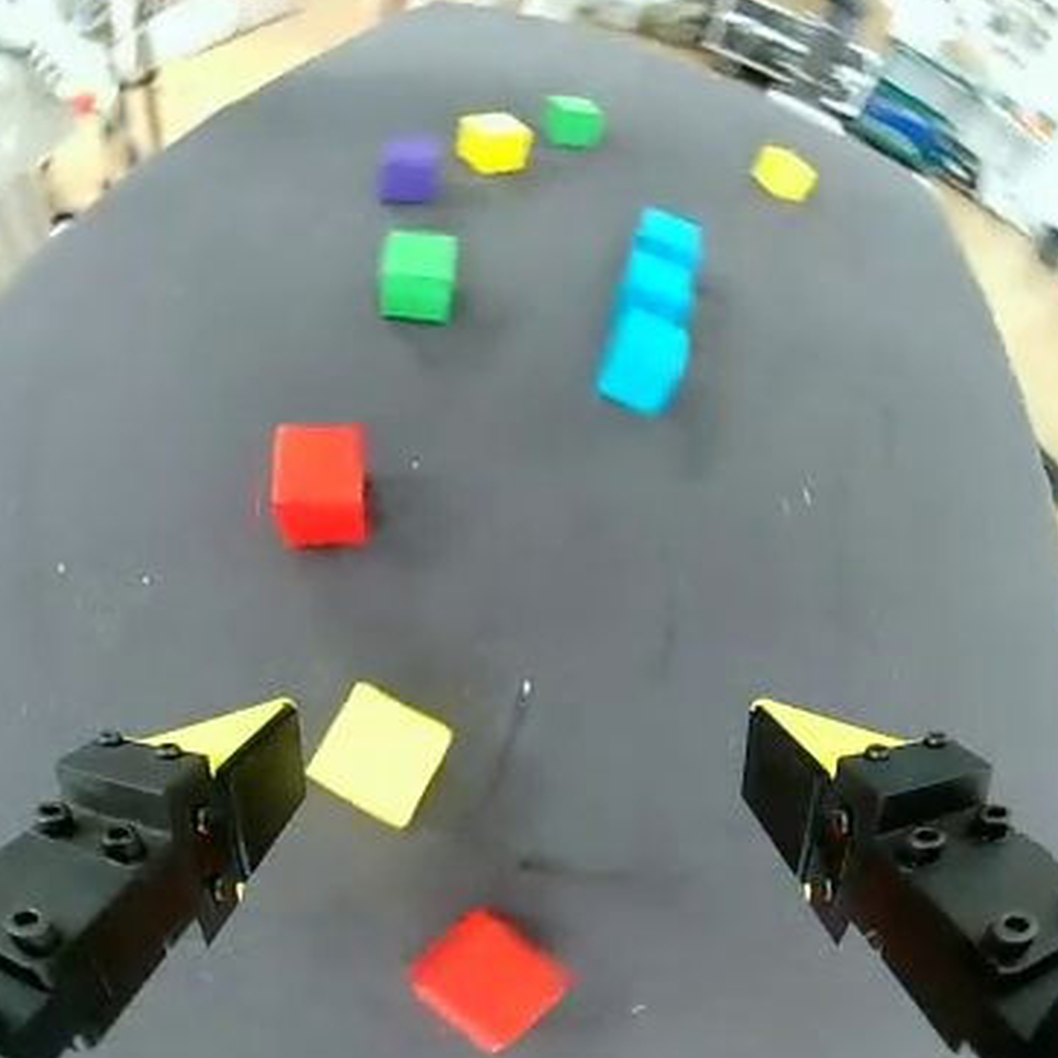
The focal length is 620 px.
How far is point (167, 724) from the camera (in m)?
0.162
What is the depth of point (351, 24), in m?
2.451
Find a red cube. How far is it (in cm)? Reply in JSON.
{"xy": [316, 499], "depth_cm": 18.4}
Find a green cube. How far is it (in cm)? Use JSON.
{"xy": [421, 260], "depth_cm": 25.2}
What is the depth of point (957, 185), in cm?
319.5
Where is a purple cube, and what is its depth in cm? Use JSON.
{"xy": [415, 158], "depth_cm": 29.9}
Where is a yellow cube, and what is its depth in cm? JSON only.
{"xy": [383, 750], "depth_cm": 15.1}
